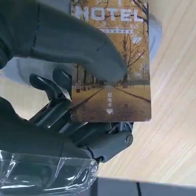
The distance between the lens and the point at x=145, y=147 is 26.9 centimetres.
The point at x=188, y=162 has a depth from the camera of 30.0 centimetres.
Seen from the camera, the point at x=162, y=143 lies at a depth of 26.5 centimetres.
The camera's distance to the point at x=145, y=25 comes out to 12.2 centimetres.
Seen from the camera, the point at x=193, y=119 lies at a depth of 23.6 centimetres.
